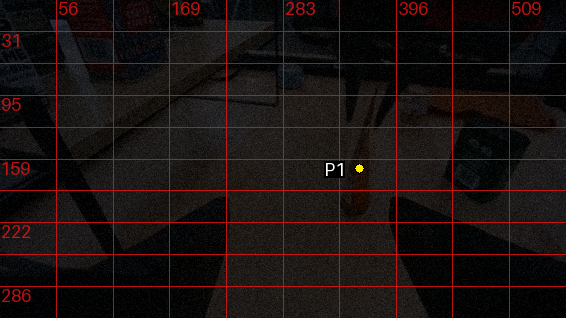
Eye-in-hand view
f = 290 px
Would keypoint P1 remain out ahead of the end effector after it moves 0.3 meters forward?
No.

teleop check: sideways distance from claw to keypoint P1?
Right: 0.062 meters.

